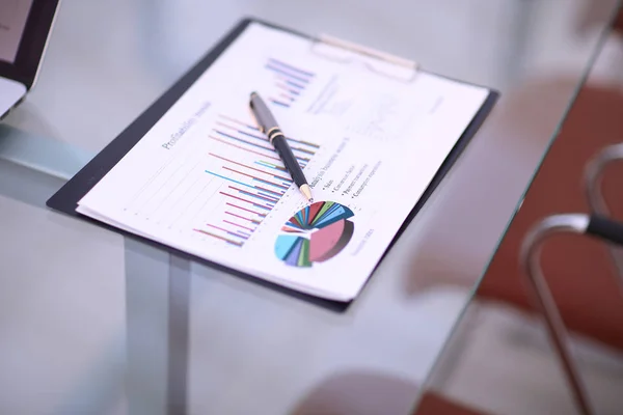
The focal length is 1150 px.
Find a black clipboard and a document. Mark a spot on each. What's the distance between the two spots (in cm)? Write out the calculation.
Black clipboard: pixel (164, 105), depth: about 95.3 cm
Document: pixel (249, 178), depth: about 89.3 cm
Offset across the image: about 9.7 cm
Depth offset = 95.3 - 89.3 = 6.0 cm
Distance = sqrt(offset across the image^2 + depth offset^2) = sqrt(9.7^2 + 6.0^2) = 11.4 cm
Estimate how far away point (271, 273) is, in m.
0.820
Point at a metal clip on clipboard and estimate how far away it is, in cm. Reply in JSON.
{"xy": [364, 57], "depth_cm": 103.6}
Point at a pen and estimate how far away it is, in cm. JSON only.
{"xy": [279, 143], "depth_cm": 91.7}
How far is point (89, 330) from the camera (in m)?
0.877
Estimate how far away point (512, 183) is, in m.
1.047
